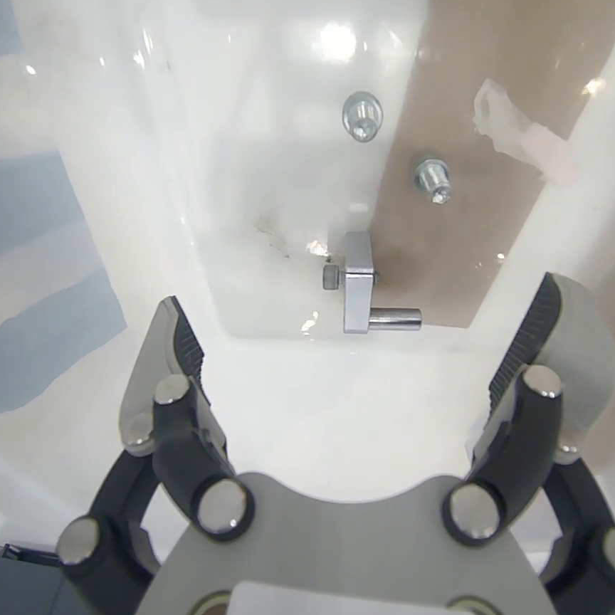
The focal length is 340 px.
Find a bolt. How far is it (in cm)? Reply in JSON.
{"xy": [361, 117], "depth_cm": 11.0}
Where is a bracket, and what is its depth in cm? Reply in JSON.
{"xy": [359, 292], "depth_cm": 13.4}
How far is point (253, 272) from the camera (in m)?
0.150
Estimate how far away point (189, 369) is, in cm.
10.1
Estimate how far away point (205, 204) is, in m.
0.128
